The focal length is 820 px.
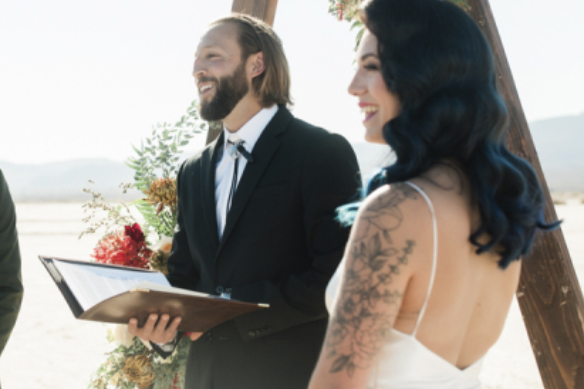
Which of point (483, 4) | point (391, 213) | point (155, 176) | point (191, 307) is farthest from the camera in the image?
point (155, 176)

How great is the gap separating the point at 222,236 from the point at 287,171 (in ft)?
1.15

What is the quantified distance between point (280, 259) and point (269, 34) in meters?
0.98

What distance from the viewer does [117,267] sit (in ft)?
9.48

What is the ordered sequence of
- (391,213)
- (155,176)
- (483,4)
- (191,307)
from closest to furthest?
(391,213)
(191,307)
(483,4)
(155,176)

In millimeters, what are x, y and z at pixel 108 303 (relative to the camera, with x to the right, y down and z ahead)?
(-566, 337, 2484)

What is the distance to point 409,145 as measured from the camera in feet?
6.75

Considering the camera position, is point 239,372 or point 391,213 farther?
point 239,372

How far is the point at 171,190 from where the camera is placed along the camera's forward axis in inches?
147

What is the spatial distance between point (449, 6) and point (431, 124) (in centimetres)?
35

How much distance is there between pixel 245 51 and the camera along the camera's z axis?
10.8ft

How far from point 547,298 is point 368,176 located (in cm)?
124

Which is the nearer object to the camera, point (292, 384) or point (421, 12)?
point (421, 12)

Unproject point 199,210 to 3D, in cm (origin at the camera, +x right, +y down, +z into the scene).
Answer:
(-37, 6, 324)

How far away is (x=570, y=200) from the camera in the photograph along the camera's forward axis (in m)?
75.0

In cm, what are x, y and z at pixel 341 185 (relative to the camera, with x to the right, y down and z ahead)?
(17, -3, 300)

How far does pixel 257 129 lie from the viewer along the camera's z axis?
321cm

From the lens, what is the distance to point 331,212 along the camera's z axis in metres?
2.96

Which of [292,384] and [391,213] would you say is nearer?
[391,213]

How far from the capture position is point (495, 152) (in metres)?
2.09

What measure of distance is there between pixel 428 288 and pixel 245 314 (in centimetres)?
108

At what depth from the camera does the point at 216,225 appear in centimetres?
317

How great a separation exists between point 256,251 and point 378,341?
3.57ft
